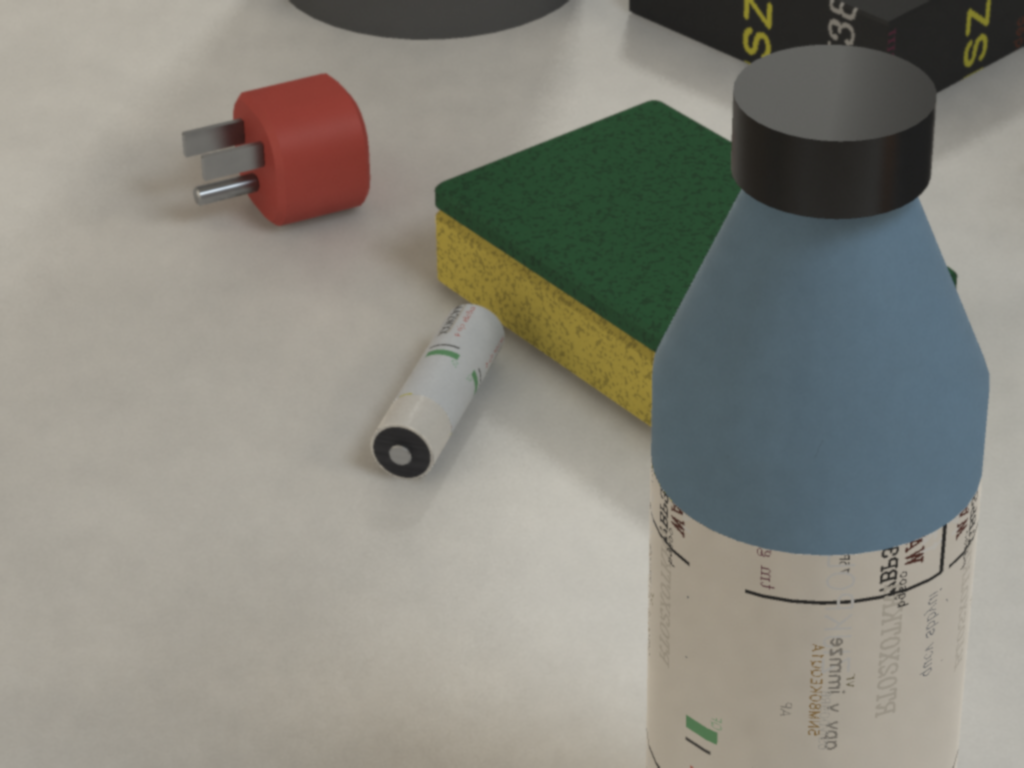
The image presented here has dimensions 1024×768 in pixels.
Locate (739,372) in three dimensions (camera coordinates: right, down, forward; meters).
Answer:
(0.034, -0.002, 0.458)

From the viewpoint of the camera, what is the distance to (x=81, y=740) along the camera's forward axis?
1.907 feet

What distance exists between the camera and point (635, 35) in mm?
821

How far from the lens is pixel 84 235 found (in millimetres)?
737

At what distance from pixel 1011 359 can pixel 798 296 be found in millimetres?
245

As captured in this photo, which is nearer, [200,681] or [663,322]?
[200,681]

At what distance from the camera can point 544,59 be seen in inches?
31.88

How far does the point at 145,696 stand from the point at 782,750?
0.155 m

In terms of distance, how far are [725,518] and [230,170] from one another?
0.935 feet

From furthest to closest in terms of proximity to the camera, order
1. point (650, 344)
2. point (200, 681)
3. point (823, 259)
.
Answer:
1. point (650, 344)
2. point (200, 681)
3. point (823, 259)

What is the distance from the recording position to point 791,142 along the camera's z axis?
44.1cm

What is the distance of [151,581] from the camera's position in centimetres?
62.2

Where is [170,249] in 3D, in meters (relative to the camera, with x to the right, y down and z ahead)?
(-0.082, -0.032, 0.731)

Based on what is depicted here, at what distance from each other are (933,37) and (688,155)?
10.0 centimetres

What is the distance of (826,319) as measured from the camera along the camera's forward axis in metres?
0.452

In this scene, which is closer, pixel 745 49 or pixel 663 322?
pixel 663 322

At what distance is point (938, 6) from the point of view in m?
0.774
